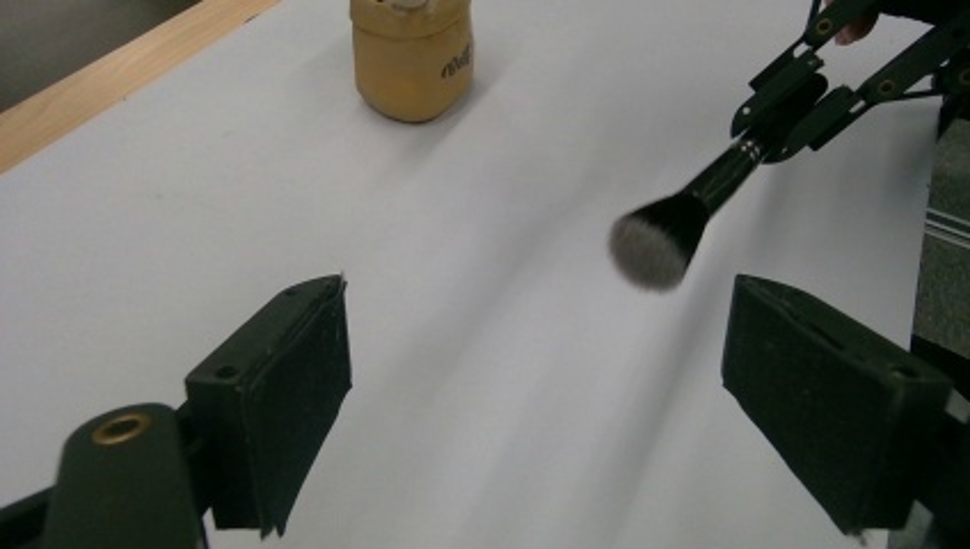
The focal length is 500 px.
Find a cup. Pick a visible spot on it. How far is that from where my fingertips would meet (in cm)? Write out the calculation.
Where the fingertips would meet: at (527, 307), depth ≈ 11.4 cm
Cup: at (412, 53), depth ≈ 29.4 cm
Forward = object depth − fingertip depth = 29.4 − 11.4 = 18.0 cm
Right of the fingertips ≈ -5.3 cm
Down from the fingertips ≈ -13.9 cm
Straight-line distance = √(forward² + right² + down²) = √(18.0² + (-5.3)² + (-13.9)²) = 23.4 cm
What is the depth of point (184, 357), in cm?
24.1
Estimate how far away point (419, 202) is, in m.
0.297
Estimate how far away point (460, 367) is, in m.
0.239
